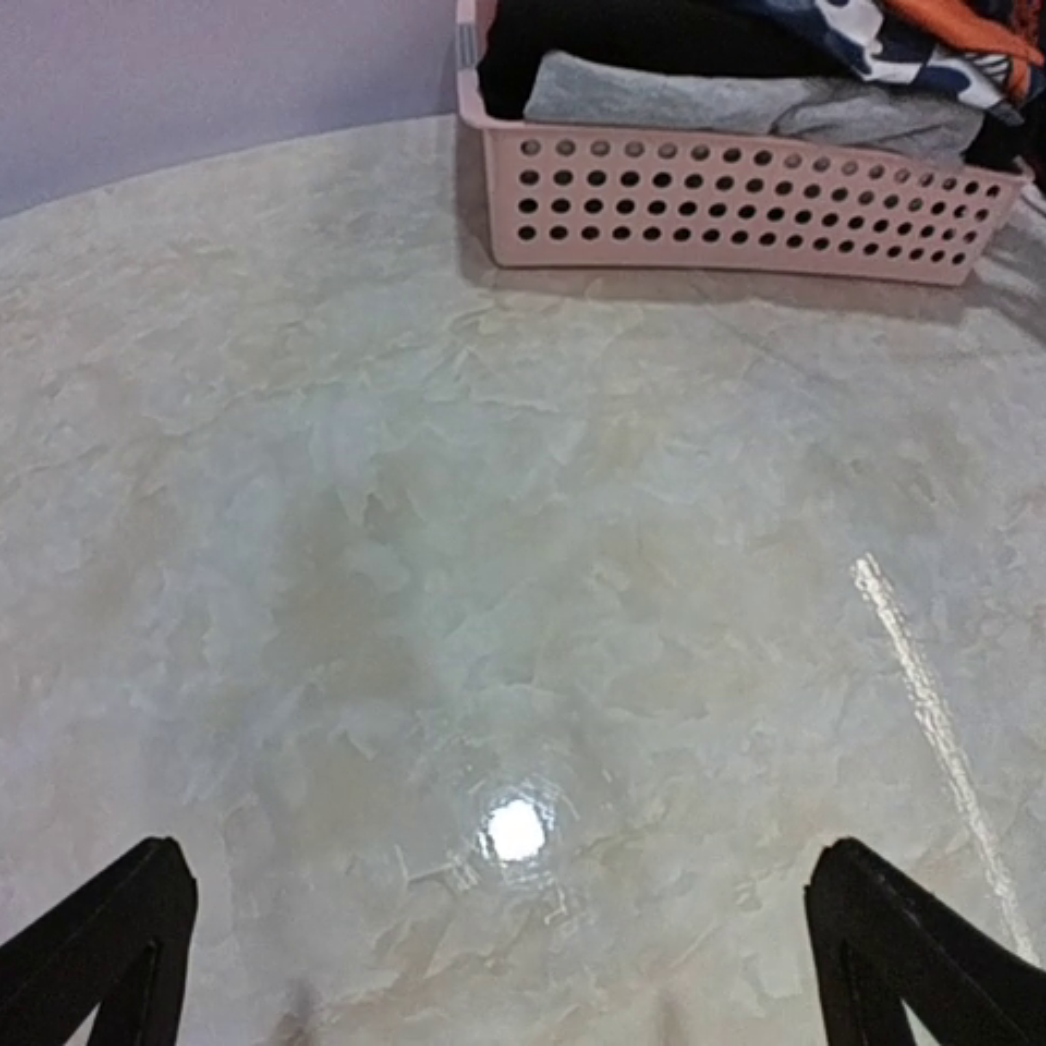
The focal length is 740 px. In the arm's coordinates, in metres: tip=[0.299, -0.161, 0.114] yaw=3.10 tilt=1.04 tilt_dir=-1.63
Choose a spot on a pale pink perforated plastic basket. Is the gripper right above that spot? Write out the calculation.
Pale pink perforated plastic basket: pixel (578, 195)
Going straight down, the gripper lands at: (491, 932)
Error right in the picture ~ 0.036 m
Error up in the picture ~ 0.282 m
Picture right, in the arm's axes = (cos(yaw), sin(yaw)) = (cos(3.10), sin(3.10)) = (-0.999, 0.042)
Picture up, in the arm's axes = (-sin(yaw), cos(yaw)) = (-0.042, -0.999)
Move = error right * picture right + error up * picture up = 0.036 * (-0.999, 0.042) + 0.282 * (-0.042, -0.999) = (-0.048, -0.280) m
Goal = tip + move = (0.299, -0.161) + (-0.048, -0.280) = (0.251, -0.441) m
Distance to move = sqrt((-0.048)**2 + (-0.280)**2) = 0.284 m
Lined up (within 0.02 m)? 0.284 >= 0.02, so no
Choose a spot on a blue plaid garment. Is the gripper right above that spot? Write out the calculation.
Blue plaid garment: pixel (883, 49)
Going straight down, the gripper lands at: (491, 932)
Error right in the picture ~ 0.161 m
Error up in the picture ~ 0.288 m
Picture right, in the arm's axes = (cos(yaw), sin(yaw)) = (cos(3.10), sin(3.10)) = (-0.999, 0.042)
Picture up, in the arm's axes = (-sin(yaw), cos(yaw)) = (-0.042, -0.999)
Move = error right * picture right + error up * picture up = 0.161 * (-0.999, 0.042) + 0.288 * (-0.042, -0.999) = (-0.173, -0.281) m
Goal = tip + move = (0.299, -0.161) + (-0.173, -0.281) = (0.126, -0.442) m
Distance to move = sqrt((-0.173)**2 + (-0.281)**2) = 0.330 m
Lined up (within 0.02 m)? 0.330 >= 0.02, so no
